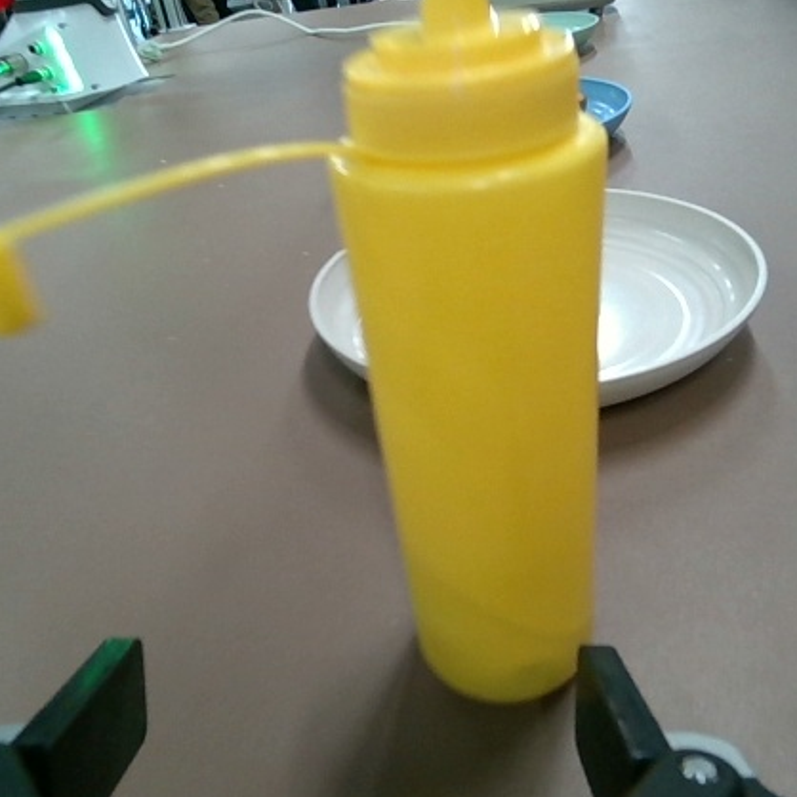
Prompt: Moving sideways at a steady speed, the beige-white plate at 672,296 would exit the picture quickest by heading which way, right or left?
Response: right

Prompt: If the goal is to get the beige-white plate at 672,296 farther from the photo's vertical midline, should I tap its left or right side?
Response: left

